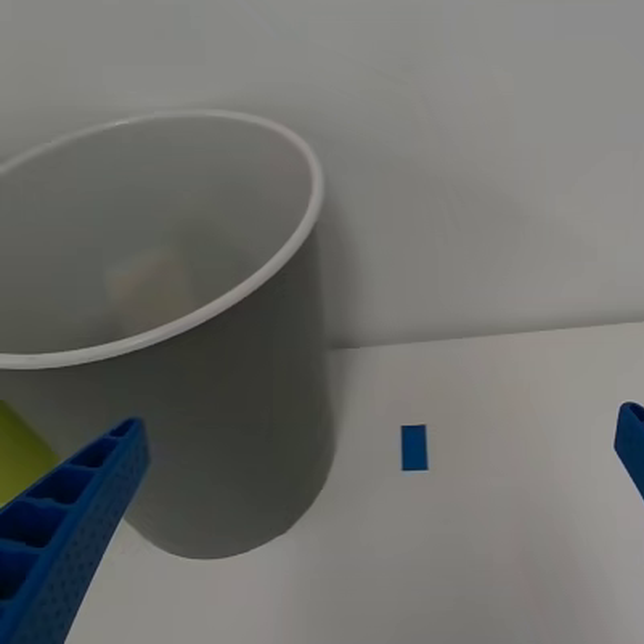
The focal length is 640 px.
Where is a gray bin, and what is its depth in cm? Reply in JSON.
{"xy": [241, 423], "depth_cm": 32.2}
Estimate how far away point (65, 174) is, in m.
0.390
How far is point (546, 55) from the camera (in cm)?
38.8
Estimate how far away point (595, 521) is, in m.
0.407
